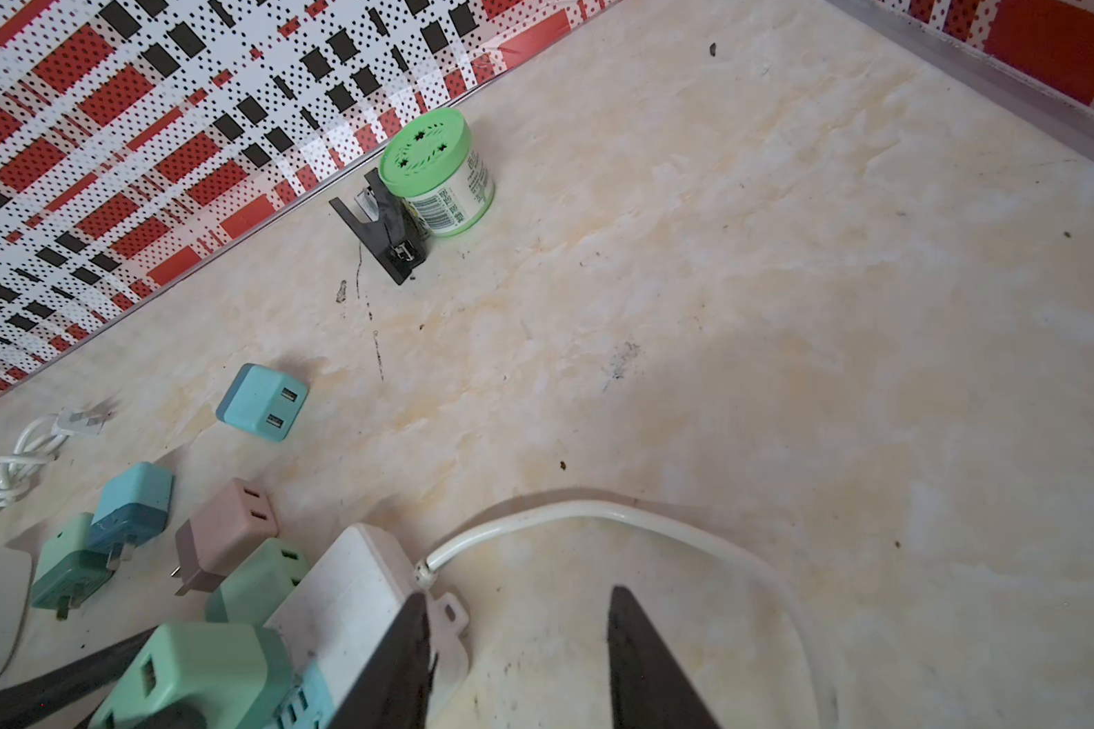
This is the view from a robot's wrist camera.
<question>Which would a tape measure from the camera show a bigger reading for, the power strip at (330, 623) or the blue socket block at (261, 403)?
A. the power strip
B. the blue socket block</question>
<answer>B</answer>
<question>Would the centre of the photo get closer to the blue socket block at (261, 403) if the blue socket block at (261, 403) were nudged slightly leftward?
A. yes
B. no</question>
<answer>B</answer>
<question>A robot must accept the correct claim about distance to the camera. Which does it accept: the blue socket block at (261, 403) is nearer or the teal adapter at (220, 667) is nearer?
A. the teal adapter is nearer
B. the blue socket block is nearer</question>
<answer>A</answer>
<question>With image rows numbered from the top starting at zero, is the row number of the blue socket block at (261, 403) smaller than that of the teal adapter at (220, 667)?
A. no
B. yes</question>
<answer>B</answer>
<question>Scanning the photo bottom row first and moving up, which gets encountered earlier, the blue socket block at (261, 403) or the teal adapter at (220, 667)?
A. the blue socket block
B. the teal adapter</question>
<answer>B</answer>
